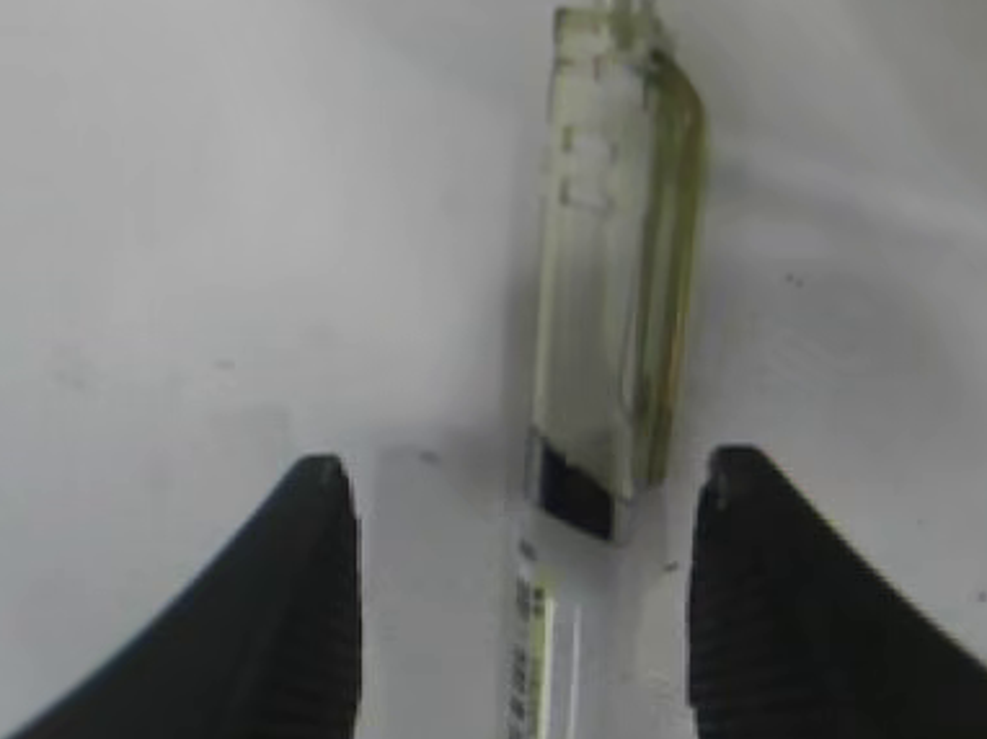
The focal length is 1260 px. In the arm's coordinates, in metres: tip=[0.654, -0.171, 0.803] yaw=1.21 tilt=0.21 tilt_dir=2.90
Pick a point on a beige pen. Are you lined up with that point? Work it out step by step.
Beige pen: at (603, 427)
Going straight down, the gripper lands at: (517, 459)
Offset right in the image: about 0.009 m
Offset up in the image: about 0.004 m
Image right, in the arm's axes = (cos(yaw), sin(yaw)) = (cos(1.21), sin(1.21)) = (0.353, 0.936)
Image up, in the arm's axes = (-sin(yaw), cos(yaw)) = (-0.936, 0.353)
Move = offset right * image right + offset up * image up = 0.009 * (0.353, 0.936) + 0.004 * (-0.936, 0.353) = (-0.001, 0.010) m
Goal = tip + move = (0.654, -0.171) + (-0.001, 0.010) = (0.653, -0.161) m
Length of the move = sqrt((-0.001)^2 + 0.010^2) = 0.010 m
Lined up (within 0.02 m)? 0.010 < 0.02, so yes
